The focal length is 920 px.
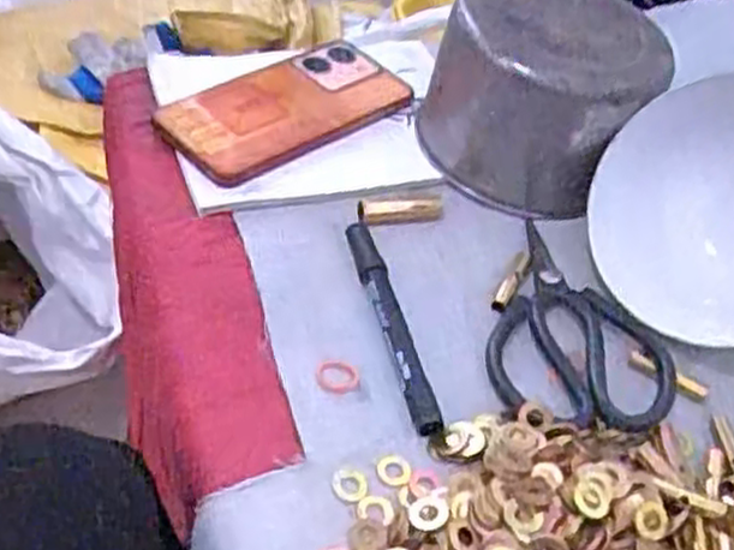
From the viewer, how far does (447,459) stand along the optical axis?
424 millimetres

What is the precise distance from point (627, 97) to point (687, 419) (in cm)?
17.7

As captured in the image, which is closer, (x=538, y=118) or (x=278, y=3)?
(x=538, y=118)

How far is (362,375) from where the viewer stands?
44.9cm

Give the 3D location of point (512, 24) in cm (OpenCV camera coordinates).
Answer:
(8.1, -14.0, 51.4)

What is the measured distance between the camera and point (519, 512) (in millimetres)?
380

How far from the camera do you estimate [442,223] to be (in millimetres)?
525

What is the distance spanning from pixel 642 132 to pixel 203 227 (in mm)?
245

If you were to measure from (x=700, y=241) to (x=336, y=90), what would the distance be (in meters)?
0.238

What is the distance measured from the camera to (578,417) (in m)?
0.438

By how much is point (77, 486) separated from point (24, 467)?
23 mm

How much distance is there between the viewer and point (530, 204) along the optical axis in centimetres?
53.4

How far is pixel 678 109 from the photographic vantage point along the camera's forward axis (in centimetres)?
49.4

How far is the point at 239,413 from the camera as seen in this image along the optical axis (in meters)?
0.423

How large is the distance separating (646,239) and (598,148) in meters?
0.059

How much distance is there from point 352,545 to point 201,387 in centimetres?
10.5

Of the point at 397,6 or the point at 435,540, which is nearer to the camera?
the point at 435,540

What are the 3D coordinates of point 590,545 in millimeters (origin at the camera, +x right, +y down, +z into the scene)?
(91, 111, 374)

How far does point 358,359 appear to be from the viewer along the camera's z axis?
45.5 cm

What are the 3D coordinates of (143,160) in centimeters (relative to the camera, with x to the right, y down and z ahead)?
(-13.0, -6.7, 53.4)

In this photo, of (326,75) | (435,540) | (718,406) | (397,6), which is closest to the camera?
(435,540)

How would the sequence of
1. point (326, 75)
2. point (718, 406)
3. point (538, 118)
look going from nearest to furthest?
point (718, 406)
point (538, 118)
point (326, 75)
